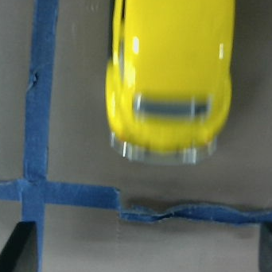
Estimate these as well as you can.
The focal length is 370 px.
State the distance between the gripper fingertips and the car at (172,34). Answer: Roughly 88 mm
